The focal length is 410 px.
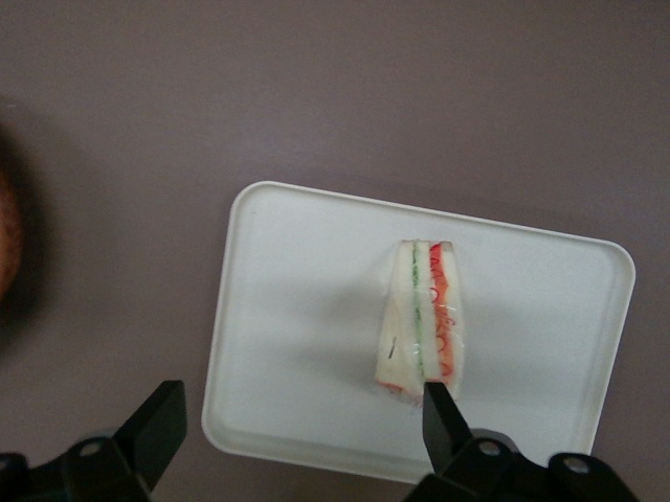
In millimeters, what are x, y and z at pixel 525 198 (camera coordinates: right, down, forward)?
(174, -54, 377)

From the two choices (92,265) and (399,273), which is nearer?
(399,273)

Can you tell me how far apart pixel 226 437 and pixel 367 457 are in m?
0.141

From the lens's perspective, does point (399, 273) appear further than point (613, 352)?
No

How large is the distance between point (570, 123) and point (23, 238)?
1.713 ft

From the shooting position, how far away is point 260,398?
39.8 centimetres

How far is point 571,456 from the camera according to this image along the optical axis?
9.7cm

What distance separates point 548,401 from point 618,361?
7.8 centimetres

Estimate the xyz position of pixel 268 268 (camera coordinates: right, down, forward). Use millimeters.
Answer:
(-66, 11, 385)

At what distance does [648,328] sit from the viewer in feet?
1.273

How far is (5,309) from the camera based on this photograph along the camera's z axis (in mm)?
391

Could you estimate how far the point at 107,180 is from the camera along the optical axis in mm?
379

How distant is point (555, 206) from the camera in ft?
1.238

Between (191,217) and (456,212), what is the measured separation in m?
0.250

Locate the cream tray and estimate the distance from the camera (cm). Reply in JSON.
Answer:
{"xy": [305, 315], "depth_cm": 39.0}

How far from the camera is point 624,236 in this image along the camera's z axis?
37.9 cm

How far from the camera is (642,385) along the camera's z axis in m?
0.394
